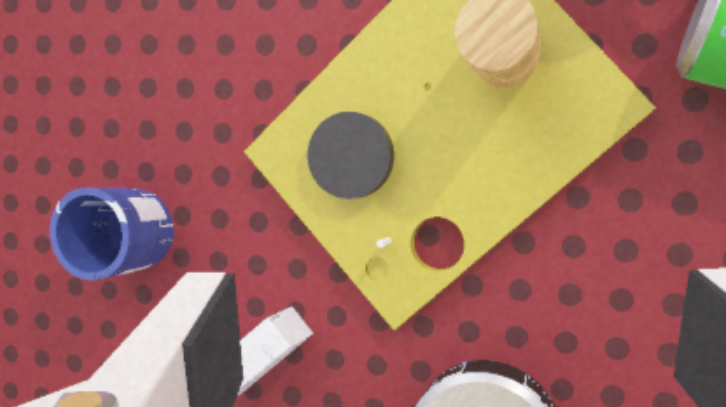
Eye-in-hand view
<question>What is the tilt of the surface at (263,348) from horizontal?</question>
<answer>about 0 degrees</answer>
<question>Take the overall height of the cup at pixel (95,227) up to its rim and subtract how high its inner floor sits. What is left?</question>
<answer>about 46 millimetres</answer>
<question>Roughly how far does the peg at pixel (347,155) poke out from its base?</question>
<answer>about 10 millimetres</answer>
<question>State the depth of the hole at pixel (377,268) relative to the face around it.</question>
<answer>about 4 millimetres</answer>
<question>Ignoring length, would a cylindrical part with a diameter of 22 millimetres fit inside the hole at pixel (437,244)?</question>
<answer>yes</answer>
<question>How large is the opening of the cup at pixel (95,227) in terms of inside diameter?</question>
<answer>about 47 millimetres</answer>
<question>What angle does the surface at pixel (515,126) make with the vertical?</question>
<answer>about 90 degrees</answer>
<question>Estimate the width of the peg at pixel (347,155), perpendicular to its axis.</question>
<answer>about 50 millimetres</answer>
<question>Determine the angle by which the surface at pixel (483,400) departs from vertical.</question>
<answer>about 90 degrees</answer>
